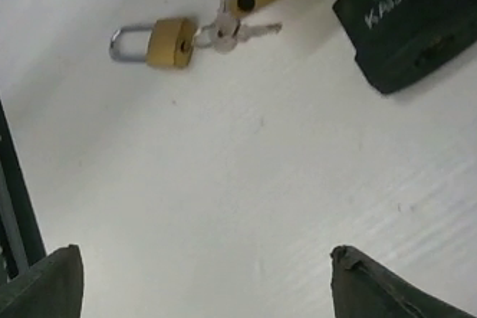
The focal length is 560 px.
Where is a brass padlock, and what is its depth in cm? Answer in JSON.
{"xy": [171, 46], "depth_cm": 32.7}
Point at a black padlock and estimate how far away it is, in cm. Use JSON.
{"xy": [413, 15], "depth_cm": 22.3}
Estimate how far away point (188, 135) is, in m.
0.327
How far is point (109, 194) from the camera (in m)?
0.363
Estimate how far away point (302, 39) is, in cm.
28.7
